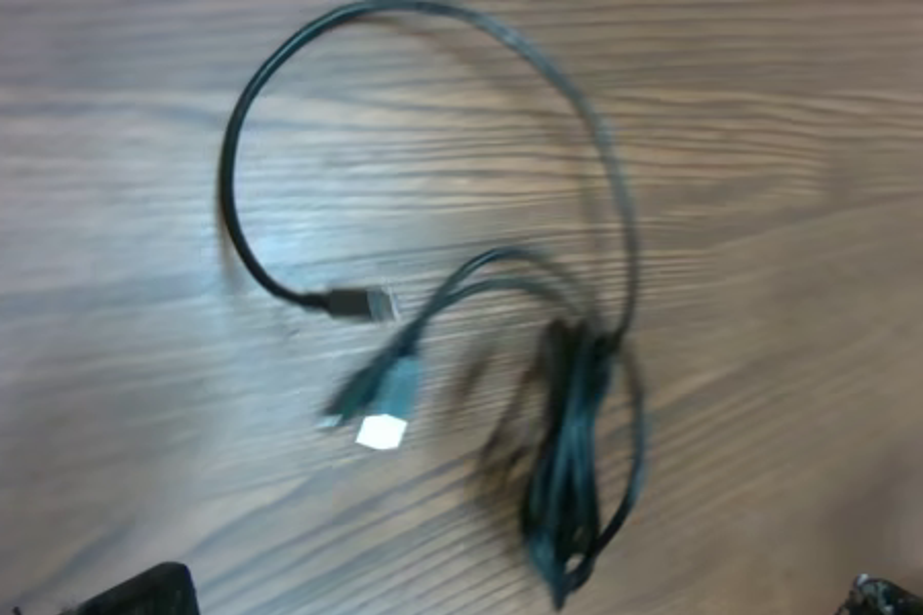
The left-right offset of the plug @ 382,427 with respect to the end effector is 6.5 cm to the left.
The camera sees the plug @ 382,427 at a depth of 29.0 cm.
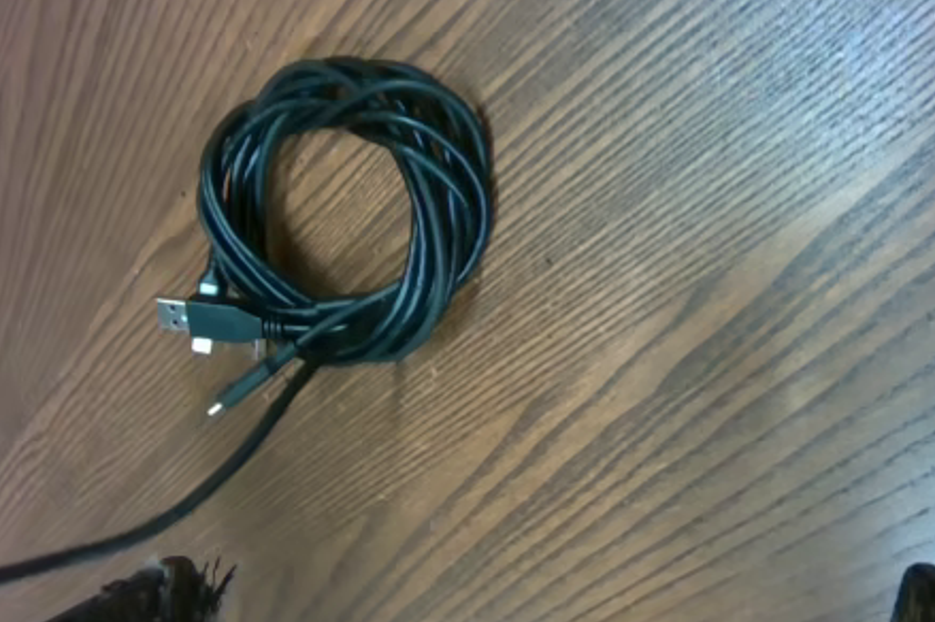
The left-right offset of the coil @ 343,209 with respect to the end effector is 8.5 cm to the left.
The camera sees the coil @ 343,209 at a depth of 26.7 cm.
